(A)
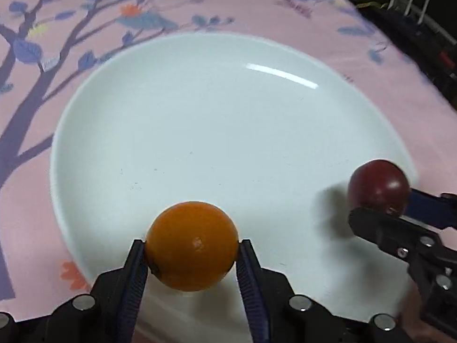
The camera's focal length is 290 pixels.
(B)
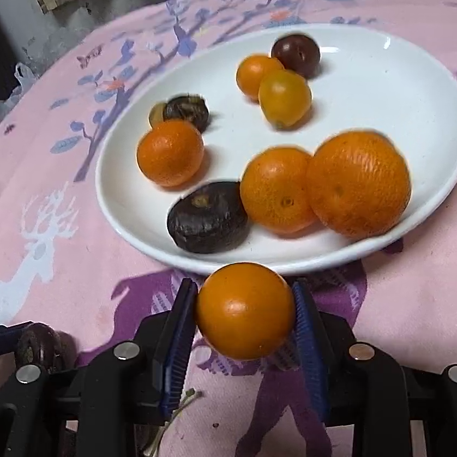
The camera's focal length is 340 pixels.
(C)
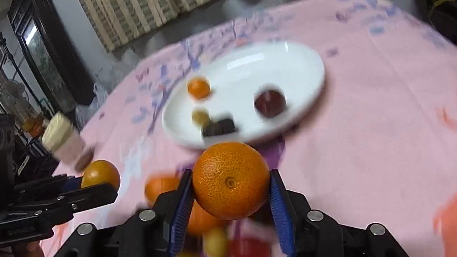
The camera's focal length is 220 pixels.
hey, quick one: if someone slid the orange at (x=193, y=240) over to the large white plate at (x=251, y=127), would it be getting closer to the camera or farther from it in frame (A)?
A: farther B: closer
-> A
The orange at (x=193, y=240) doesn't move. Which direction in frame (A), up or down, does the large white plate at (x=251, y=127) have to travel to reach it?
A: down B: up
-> A
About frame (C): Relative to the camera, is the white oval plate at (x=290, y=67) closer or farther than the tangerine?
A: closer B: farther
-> B
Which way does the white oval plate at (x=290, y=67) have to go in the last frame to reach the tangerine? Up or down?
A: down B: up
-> A
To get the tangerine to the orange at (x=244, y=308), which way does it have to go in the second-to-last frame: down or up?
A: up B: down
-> B
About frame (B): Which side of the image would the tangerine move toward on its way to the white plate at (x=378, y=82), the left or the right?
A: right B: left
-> A
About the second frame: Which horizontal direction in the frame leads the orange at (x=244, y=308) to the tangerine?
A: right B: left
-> B
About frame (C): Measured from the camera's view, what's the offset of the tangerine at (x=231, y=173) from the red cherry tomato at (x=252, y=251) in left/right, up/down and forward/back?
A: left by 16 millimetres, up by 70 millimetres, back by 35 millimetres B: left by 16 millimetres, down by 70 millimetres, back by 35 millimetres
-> A
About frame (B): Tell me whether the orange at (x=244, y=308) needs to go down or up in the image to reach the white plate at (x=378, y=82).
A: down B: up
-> B
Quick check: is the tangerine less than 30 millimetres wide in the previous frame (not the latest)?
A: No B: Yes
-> A
